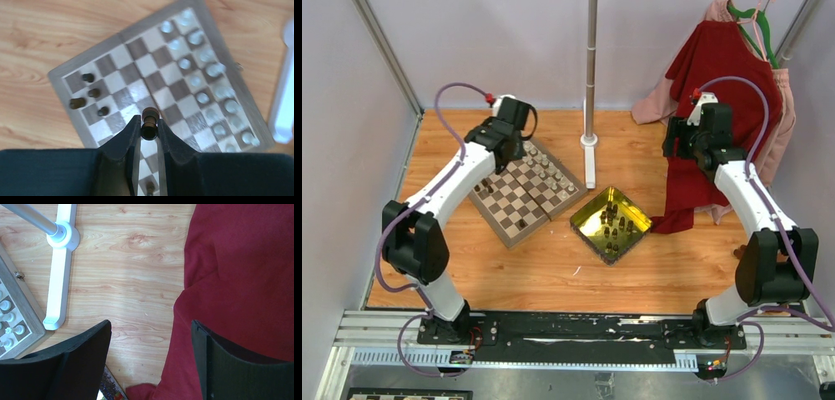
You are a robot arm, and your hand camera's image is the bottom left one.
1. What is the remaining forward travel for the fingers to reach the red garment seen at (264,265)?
About 5.7 cm along the axis.
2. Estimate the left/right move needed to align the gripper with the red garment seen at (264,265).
11.1 cm right, more or less.
